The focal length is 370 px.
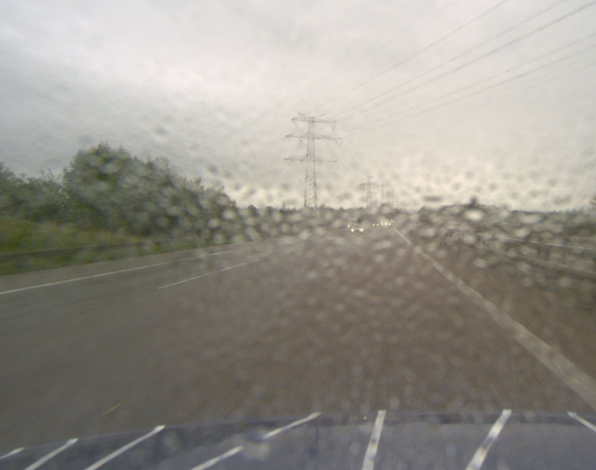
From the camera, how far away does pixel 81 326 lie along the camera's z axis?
760 centimetres

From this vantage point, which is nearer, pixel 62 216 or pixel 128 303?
pixel 128 303

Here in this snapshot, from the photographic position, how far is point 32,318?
8697mm

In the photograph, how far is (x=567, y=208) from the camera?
43.9 m

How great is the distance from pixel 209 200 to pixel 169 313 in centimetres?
3374

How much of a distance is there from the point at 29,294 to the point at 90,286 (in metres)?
1.32

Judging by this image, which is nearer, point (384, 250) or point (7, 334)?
point (7, 334)

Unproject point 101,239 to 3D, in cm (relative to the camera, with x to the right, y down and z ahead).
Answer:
(-1176, 21, 2704)

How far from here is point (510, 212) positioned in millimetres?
67213

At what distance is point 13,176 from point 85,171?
8.94 metres

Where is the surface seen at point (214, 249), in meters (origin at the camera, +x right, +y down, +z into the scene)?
(-5.49, 0.97, 28.96)

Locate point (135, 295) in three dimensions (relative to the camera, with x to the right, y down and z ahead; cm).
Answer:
(-382, 150, 1053)

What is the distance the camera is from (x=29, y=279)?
618 inches

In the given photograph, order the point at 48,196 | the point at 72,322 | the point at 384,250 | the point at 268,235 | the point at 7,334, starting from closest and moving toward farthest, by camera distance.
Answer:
the point at 7,334 → the point at 72,322 → the point at 384,250 → the point at 48,196 → the point at 268,235

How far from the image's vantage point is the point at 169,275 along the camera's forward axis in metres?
14.5

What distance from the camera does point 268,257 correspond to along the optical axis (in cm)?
1953

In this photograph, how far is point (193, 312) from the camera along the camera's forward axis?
7.96 m

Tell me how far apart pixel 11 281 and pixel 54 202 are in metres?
20.9

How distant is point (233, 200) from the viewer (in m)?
49.5

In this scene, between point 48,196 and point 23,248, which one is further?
point 48,196

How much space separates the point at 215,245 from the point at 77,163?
52.6 ft

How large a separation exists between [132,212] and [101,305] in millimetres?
30259

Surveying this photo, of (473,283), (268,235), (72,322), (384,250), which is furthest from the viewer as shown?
(268,235)
